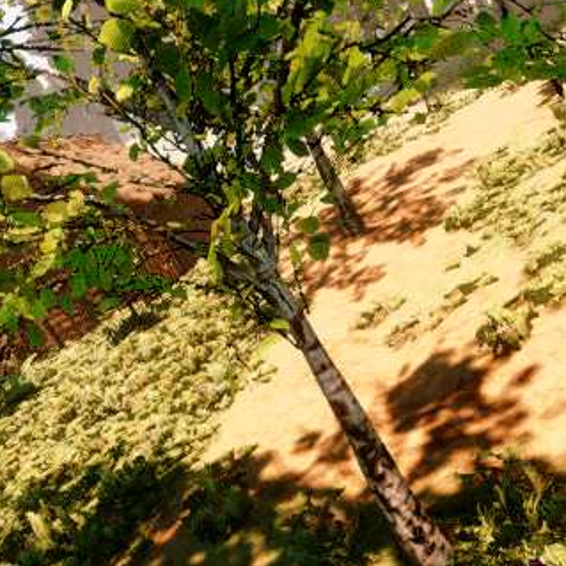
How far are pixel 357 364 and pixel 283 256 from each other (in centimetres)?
571

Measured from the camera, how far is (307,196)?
15.6 metres

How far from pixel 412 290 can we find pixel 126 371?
21.8 feet

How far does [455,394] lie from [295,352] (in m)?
3.76

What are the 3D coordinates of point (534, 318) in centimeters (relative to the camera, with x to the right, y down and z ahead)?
(254, 39, 585)

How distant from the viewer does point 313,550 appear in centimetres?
457

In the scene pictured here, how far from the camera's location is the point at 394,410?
6.03m

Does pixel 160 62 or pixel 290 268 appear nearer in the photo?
pixel 160 62

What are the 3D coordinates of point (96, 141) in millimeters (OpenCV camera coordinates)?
(-10189, -7541, 31566)

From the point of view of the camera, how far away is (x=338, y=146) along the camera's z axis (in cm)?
374

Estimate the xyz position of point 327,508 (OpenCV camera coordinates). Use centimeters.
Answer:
(39, 202, 487)

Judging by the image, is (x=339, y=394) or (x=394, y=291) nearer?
(x=339, y=394)

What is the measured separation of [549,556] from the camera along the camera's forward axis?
3237mm

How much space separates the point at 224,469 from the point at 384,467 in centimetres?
346

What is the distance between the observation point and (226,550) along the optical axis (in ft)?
16.8

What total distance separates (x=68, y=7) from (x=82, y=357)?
13.4 meters

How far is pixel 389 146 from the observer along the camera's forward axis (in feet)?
54.4

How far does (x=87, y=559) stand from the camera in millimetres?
5882

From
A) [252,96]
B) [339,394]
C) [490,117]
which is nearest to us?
[252,96]

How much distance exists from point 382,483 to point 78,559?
426cm

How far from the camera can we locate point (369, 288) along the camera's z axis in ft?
31.3

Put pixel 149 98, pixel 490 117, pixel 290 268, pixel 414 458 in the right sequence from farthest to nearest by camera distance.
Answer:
pixel 490 117 > pixel 290 268 > pixel 414 458 > pixel 149 98

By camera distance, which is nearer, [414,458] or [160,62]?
[160,62]
